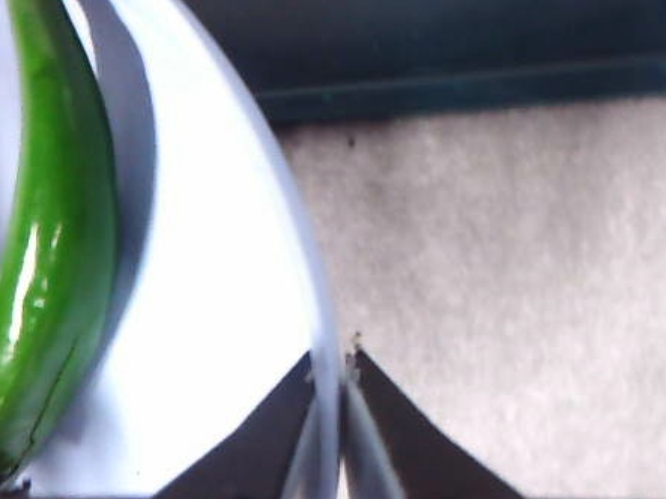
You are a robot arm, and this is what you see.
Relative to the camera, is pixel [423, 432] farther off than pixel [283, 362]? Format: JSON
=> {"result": false}
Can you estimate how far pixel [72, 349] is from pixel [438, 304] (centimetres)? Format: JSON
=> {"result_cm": 12.0}
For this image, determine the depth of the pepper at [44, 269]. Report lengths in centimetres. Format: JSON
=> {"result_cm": 13.9}
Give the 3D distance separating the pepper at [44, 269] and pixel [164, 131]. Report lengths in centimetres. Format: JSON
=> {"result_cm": 3.8}
